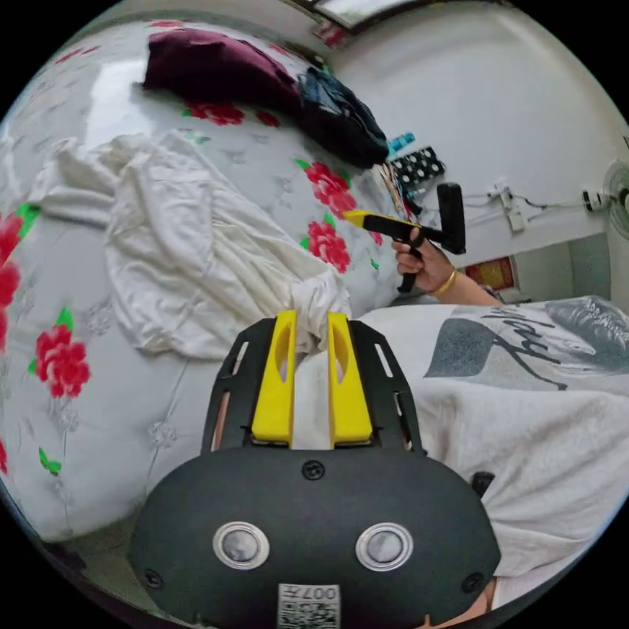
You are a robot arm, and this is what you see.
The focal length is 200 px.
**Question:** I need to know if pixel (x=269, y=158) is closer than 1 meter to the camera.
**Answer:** Yes

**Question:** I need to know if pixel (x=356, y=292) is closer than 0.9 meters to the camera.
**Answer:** Yes

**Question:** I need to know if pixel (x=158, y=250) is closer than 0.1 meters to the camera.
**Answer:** No

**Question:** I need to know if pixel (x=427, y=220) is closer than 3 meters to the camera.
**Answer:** Yes

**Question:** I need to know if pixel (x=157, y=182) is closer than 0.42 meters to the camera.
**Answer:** Yes

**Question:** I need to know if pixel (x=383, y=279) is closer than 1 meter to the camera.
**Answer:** Yes

